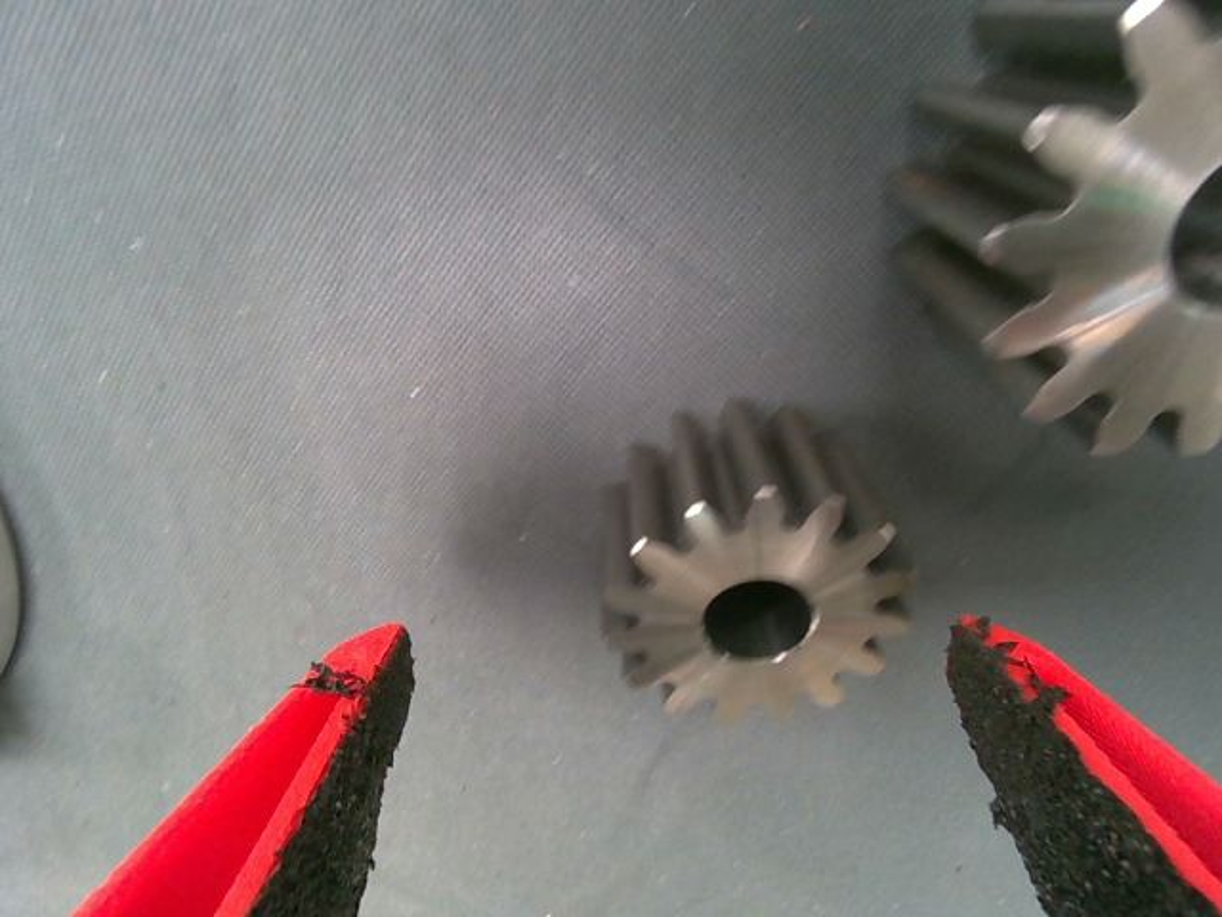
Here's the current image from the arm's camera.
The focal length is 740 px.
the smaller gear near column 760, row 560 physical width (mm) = 41
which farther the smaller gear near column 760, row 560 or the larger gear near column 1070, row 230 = smaller gear
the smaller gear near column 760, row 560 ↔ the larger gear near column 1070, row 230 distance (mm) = 51
